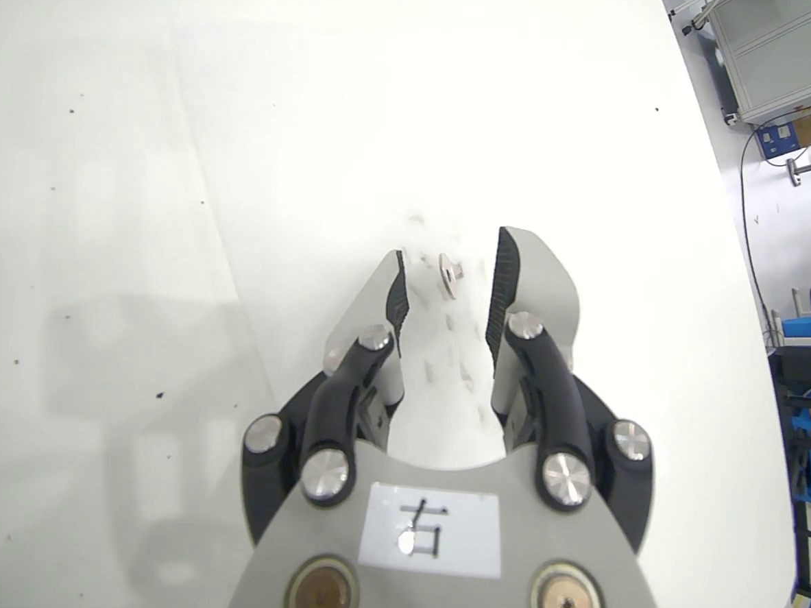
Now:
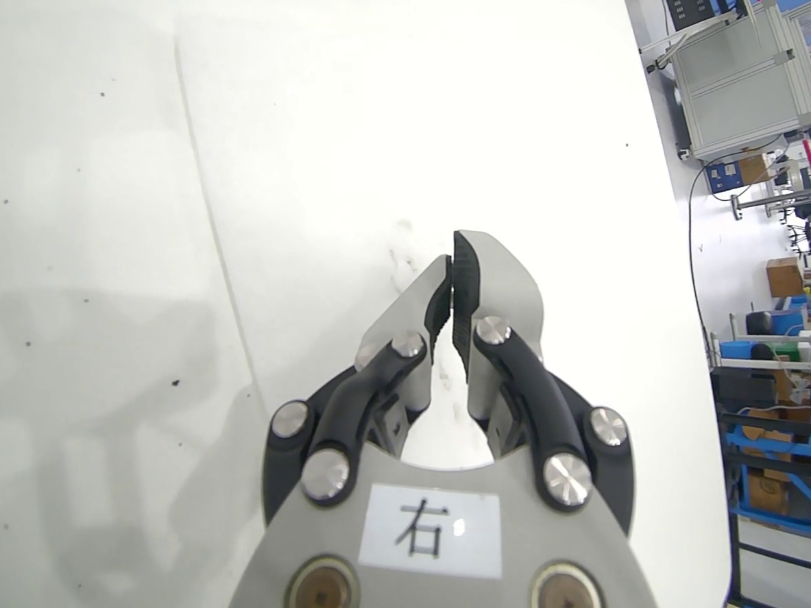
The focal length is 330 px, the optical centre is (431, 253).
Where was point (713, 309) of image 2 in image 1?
[774, 284]
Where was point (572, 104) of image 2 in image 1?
[587, 70]
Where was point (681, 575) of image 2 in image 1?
[736, 578]
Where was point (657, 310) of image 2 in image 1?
[702, 292]
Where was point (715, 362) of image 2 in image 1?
[777, 342]
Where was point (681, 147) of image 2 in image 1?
[727, 112]
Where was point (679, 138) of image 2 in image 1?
[724, 102]
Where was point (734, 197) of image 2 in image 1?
[790, 161]
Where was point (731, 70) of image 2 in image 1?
[776, 24]
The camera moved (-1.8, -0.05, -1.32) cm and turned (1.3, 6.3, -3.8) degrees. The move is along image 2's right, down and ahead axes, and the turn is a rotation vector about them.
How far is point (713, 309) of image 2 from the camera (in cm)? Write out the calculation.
Same point in image 1: (774, 284)
Lens distortion: too large to triangulate
Estimated depth ≈ 250.7 cm
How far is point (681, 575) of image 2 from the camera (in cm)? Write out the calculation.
Same point in image 1: (736, 578)
Lens distortion: too large to triangulate
Estimated depth ≈ 27.1 cm
